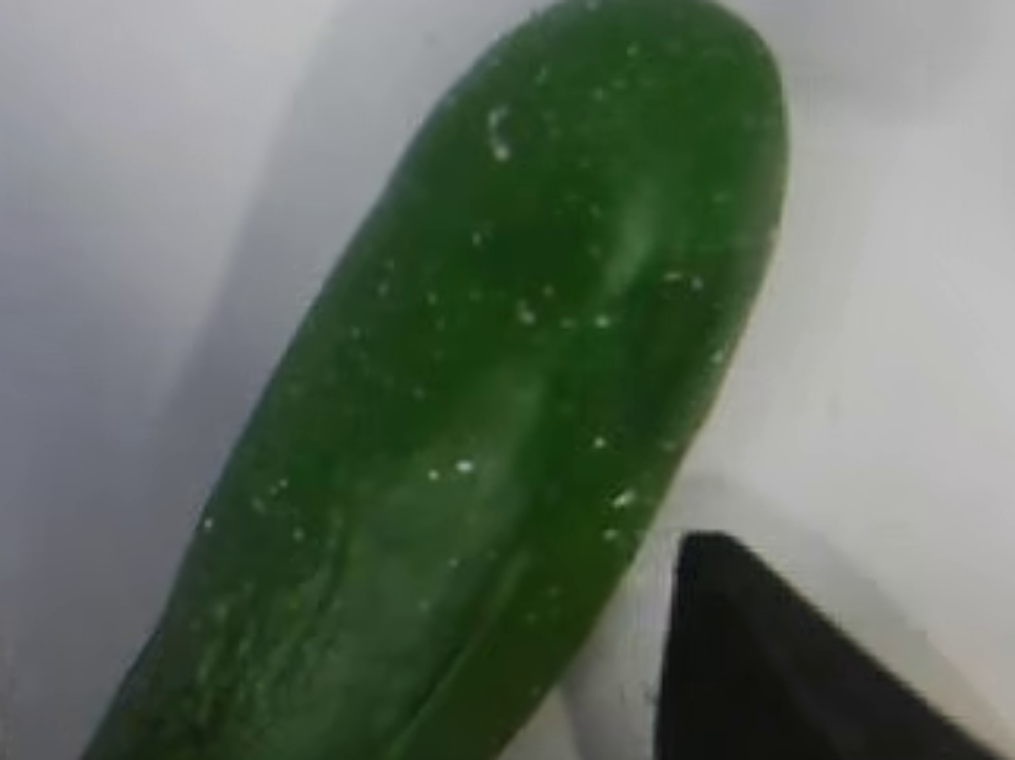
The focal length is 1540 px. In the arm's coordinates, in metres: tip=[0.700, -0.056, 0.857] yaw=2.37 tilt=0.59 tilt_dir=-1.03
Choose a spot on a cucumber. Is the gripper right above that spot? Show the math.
Cucumber: pixel (414, 537)
Where the gripper would land: (471, 520)
Offset right in the picture ~ -0.006 m
Offset up in the picture ~ -0.003 m
Picture right, in the arm's axes = (cos(yaw), sin(yaw)) = (cos(2.37), sin(2.37)) = (-0.717, 0.697)
Picture up, in the arm's axes = (-sin(yaw), cos(yaw)) = (-0.697, -0.717)
Move = offset right * picture right + offset up * picture up = -0.006 * (-0.717, 0.697) + (-0.003) * (-0.697, -0.717) = (0.006, -0.002) m
Target = tip + move = (0.700, -0.056) + (0.006, -0.002) = (0.706, -0.058) m
Distance to move = sqrt(0.006**2 + (-0.002)**2) = 0.006 m
Lined up (within 0.02 m)? 0.006 < 0.02, so yes
